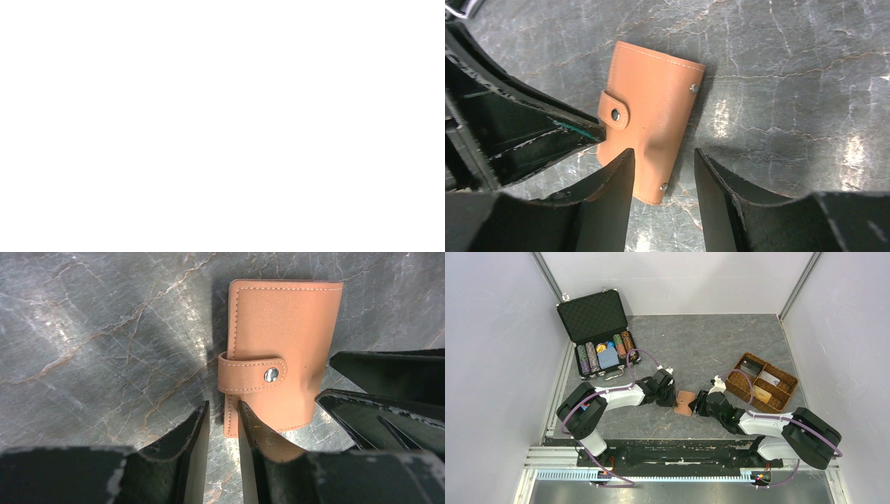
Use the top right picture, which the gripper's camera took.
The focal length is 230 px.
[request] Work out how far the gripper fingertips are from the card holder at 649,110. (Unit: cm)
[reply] 3.0 centimetres.
